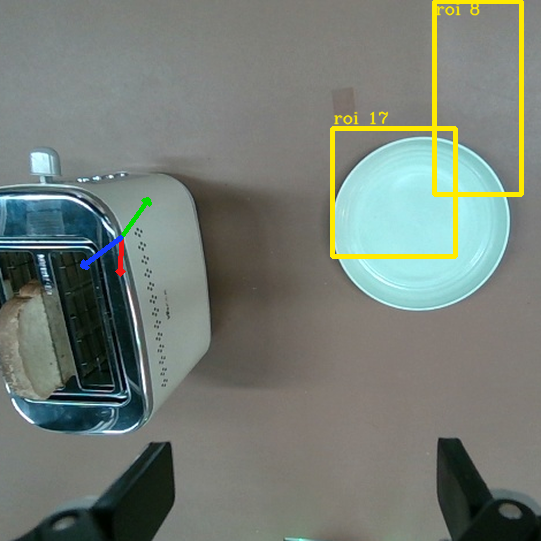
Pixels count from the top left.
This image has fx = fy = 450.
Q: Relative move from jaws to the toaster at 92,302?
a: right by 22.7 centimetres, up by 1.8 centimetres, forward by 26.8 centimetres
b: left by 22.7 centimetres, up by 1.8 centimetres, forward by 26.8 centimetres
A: b
